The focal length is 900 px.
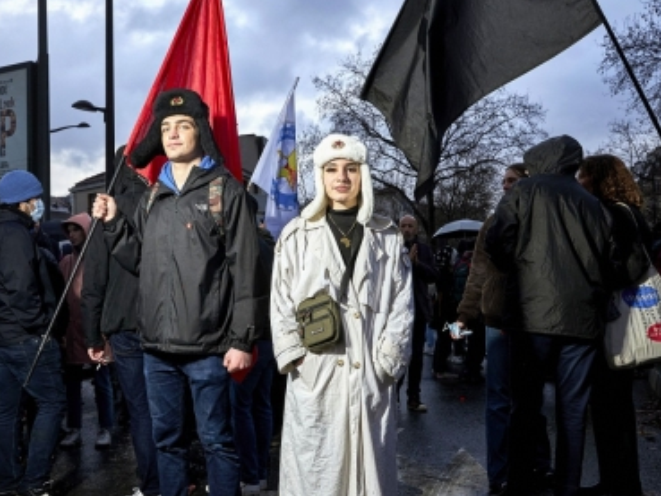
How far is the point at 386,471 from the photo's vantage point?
3.78 meters

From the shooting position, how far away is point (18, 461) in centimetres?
543

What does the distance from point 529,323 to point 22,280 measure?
2.93m

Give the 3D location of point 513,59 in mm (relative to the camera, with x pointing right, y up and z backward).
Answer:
(950, 984, -4845)

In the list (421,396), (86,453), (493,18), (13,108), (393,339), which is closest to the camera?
(393,339)

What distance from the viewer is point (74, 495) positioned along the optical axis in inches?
222

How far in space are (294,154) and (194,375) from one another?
4525 mm

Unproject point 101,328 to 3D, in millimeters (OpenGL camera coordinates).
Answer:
(-1363, -479, -5232)

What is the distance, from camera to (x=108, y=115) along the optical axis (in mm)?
16301

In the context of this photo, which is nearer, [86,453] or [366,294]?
[366,294]

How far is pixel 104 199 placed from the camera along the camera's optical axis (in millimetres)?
4568

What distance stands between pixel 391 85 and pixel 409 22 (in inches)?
13.8

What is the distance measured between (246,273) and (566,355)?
1880mm

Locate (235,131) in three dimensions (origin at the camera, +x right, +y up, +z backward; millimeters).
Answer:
(-584, 714, -5500)

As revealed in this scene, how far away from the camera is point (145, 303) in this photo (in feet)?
14.1

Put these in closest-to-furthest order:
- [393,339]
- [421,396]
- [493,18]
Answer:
[393,339]
[493,18]
[421,396]

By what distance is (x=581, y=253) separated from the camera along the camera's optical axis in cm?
484

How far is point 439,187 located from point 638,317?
40614mm

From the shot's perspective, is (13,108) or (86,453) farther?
(13,108)

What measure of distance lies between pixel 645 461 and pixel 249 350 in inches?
158

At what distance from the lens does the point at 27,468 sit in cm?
520

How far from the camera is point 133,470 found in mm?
6283

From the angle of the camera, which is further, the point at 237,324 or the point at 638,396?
the point at 638,396
